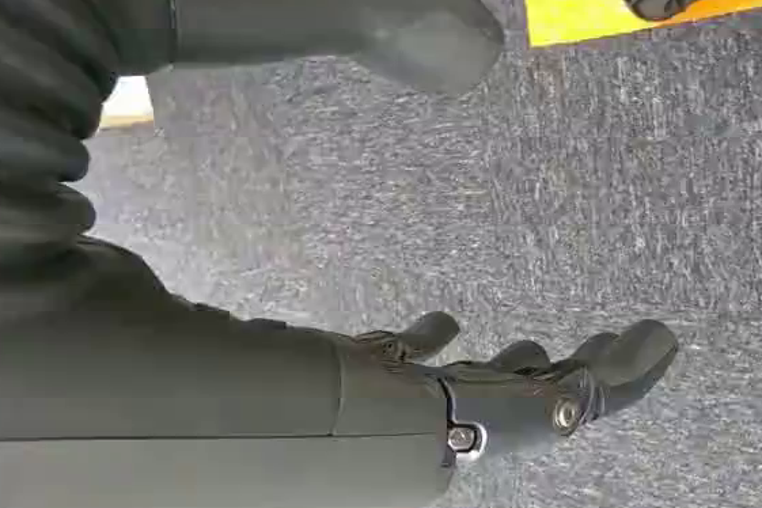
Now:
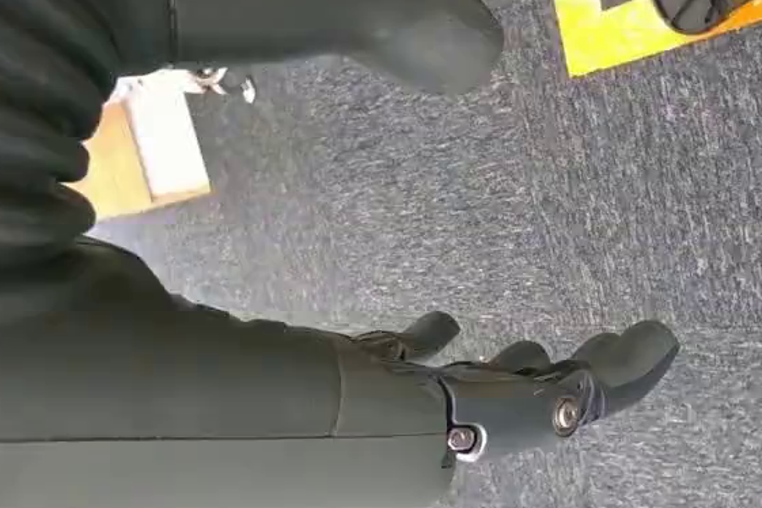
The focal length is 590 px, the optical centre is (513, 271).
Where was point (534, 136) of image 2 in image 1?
[491, 101]
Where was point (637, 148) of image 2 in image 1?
[590, 125]
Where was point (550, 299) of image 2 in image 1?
[495, 262]
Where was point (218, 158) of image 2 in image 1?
[164, 85]
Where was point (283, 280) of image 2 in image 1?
[227, 219]
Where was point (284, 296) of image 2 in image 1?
[228, 235]
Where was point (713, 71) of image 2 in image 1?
[668, 59]
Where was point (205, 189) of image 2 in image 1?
[149, 116]
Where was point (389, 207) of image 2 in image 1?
[341, 155]
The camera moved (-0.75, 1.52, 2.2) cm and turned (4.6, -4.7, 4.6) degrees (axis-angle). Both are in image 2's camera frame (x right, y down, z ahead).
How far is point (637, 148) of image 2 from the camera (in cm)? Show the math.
Same point in image 1: (590, 125)
Lens distortion: small
With the camera's turn undone = (590, 125) rotated by (-4.6, 4.7, -4.6) degrees = (628, 165)
Shift in y = 165 - 148 = 17 px
Pixels from centre = 165 - 271 = -106 px
Depth = (focal length * move down - pixels from centre * move ahead) / shift = (590 * 1.52 - (-106) * 2.2) / 17 = (896.8 - (-233.2)) / 17 = 1130 / 17 = 66.5 cm
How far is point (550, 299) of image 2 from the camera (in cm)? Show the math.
Same point in image 1: (495, 262)
Lens distortion: small
With the camera's turn undone = (495, 262) rotated by (-4.6, 4.7, -4.6) degrees = (545, 309)
Shift in y = 309 - 299 = 10 px
Pixels from centre = 309 - 271 = 38 px
Depth = (focal length * move down - pixels from centre * move ahead) / shift = (590 * 1.52 - 38 * 2.2) / 10 = (896.8 - 83.6) / 10 = 813.2 / 10 = 81.3 cm
